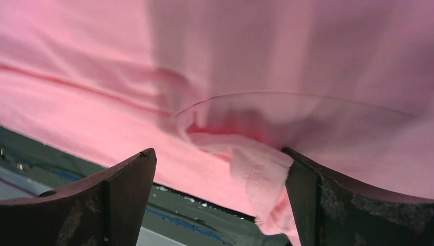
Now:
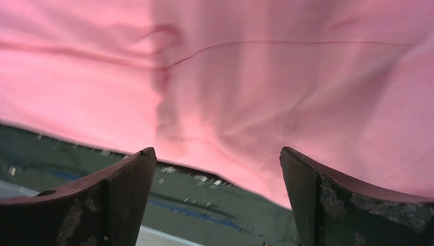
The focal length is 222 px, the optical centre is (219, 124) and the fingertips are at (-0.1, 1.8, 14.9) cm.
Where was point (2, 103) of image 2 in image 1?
[13, 115]
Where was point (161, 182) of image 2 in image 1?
[155, 196]
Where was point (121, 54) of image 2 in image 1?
[123, 93]
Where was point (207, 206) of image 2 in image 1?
[195, 220]
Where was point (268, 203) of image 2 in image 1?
[249, 227]
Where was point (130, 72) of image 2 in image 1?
[130, 109]
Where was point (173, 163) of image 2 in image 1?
[164, 185]
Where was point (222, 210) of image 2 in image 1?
[208, 224]
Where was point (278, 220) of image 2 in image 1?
[256, 240]
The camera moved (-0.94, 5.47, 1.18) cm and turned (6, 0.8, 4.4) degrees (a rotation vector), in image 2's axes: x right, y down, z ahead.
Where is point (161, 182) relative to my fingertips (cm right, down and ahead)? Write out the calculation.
Match in image 1: (155, 196)
Lens distortion: small
Corrected for the turn = (155, 196) rotated by (-6, -0.8, -4.4) degrees = (156, 228)
Disparity in y = 228 − 182 = 46 px
Pixels from centre = 228 − 124 = 104 px
Depth = (focal length × move down − pixels from centre × move ahead) ÷ disparity = (222 × 5.47 − 104 × 1.18) ÷ 46 = (1214.34 − 122.72) ÷ 46 = 1091.62 ÷ 46 = 23.7 cm
Right of the camera = (x − centre x) × depth ÷ focal length = (161 − 219) × 23.7 ÷ 222 = -6.2 cm
Down from the camera = (y − centre y) × depth ÷ focal length = (182 − 124) × 23.7 ÷ 222 = 6.2 cm
From the fingertips = (right, down, depth) − fingertips = (-6.2, 6.2, 23.7) − (-0.1, 1.8, 14.9) = (-6.1, 4.4, 8.8) cm
If I closed now, would that point be between the fingertips? no
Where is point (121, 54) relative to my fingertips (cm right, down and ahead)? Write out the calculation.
Match in image 1: (123, 93)
Lens distortion: small
Corrected for the turn = (123, 93) rotated by (-6, -0.8, -4.4) degrees = (119, 124)
Disparity in y = 124 − 54 = 70 px
Pixels from centre = 124 − 124 = 0 px
Depth = (focal length × move down − pixels from centre × move ahead) ÷ disparity = (222 × 5.47 − 0 × 1.18) ÷ 70 = (1214.34 − 0) ÷ 70 = 1214.34 ÷ 70 = 17.3 cm
Right of the camera ≈ -7.8 cm
Down from the camera ≈ -5.5 cm
From the fingertips = (right, down, depth) − fingertips = (-7.8, -5.5, 17.3) − (-0.1, 1.8, 14.9) = (-7.7, -7.3, 2.4) cm
If I closed now, would that point be between the fingertips? no
